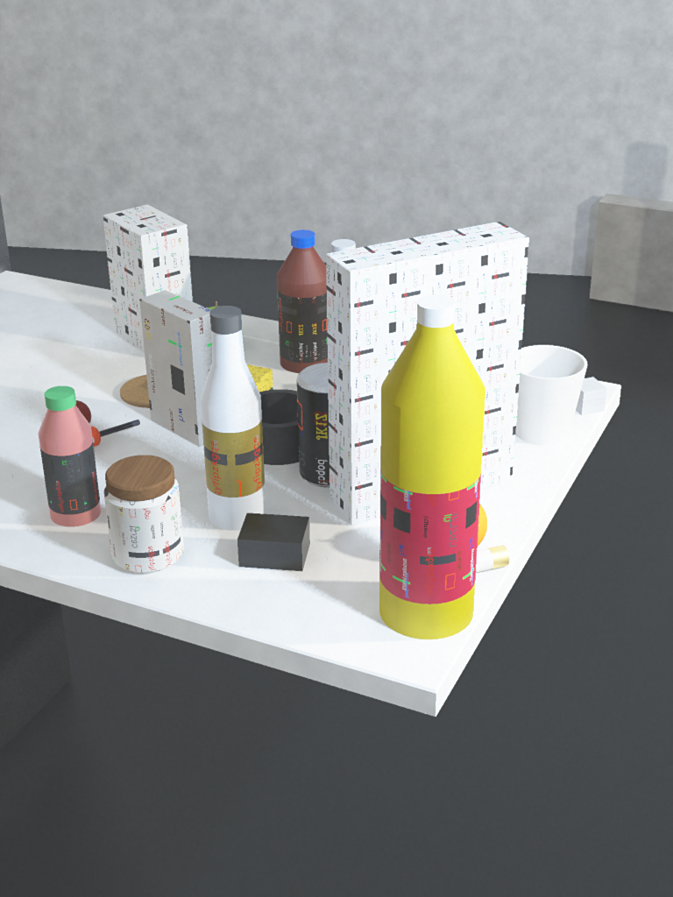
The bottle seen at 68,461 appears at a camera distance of 4.2 feet.
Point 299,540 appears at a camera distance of 4.0 feet.
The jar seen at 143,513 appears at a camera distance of 3.9 feet.
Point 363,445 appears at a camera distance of 4.2 feet.
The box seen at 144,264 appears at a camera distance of 5.2 feet.
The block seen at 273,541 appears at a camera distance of 4.0 feet.
